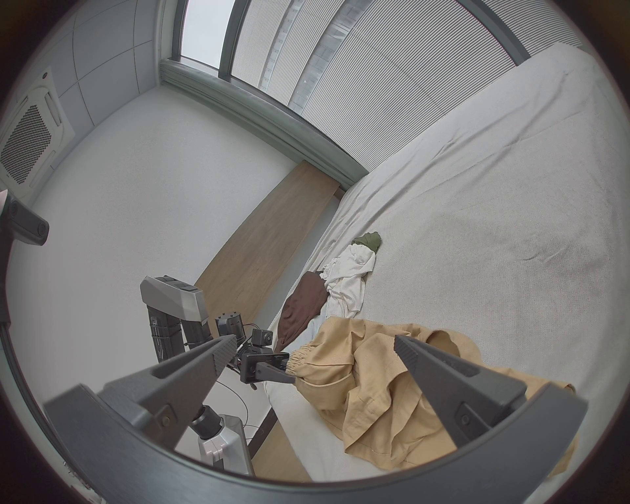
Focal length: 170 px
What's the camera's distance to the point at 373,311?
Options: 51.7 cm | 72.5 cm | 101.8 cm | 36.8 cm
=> 36.8 cm
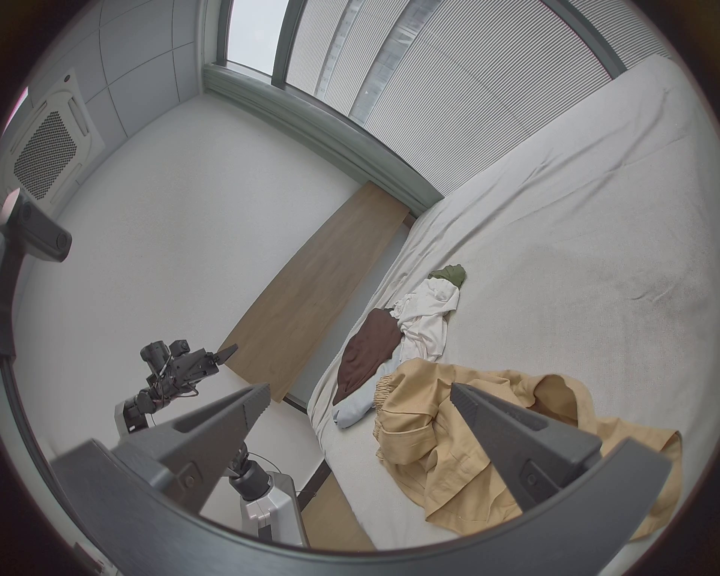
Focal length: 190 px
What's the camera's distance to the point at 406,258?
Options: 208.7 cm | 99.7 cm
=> 99.7 cm
